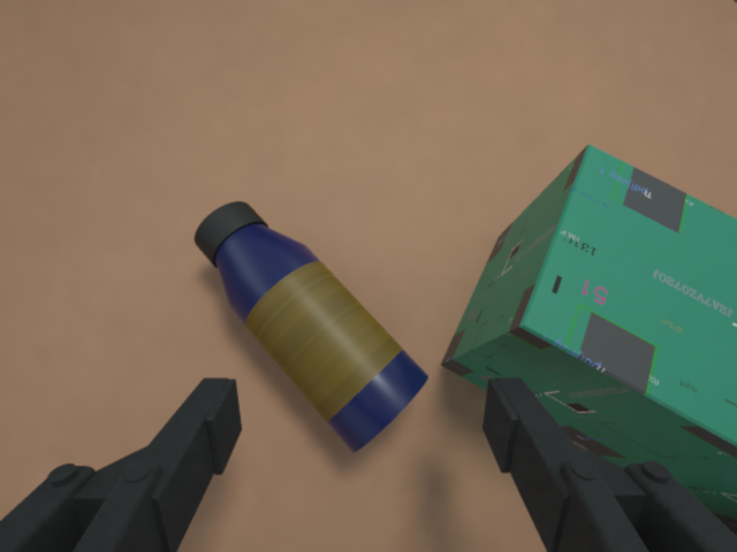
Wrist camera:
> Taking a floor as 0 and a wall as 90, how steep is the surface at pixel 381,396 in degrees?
approx. 5 degrees
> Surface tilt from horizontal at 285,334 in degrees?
approx. 37 degrees
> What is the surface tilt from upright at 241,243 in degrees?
approx. 68 degrees
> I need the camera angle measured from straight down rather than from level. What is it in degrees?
approx. 23 degrees
